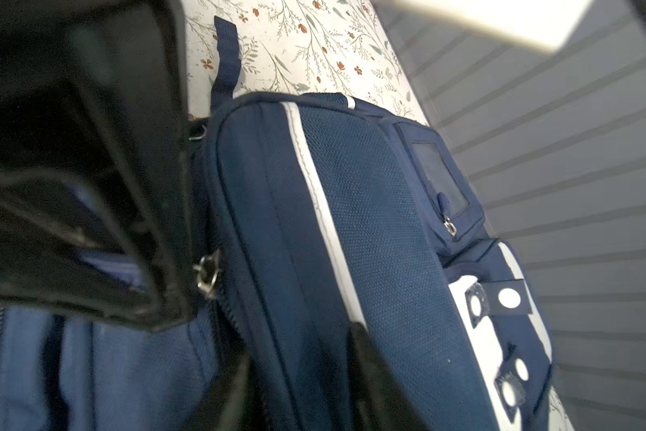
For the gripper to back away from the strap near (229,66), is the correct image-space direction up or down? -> Down.
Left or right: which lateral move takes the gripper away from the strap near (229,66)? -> Right.
